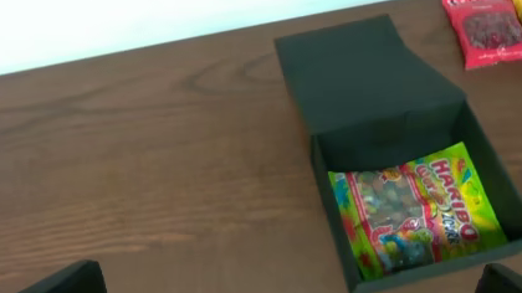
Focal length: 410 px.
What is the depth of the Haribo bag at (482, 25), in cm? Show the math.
Real span ≈ 9.6 cm
Endpoints: (458, 34), (515, 14)
Apparent span = √((515 − 458)² + (34 − 14)²) = 60 px
Distance = focal length × real span / apparent span = 410 × 9.6 / 60 = 65.6 cm
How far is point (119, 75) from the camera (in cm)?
65.8
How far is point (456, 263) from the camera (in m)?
0.43
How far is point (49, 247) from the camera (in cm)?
51.5
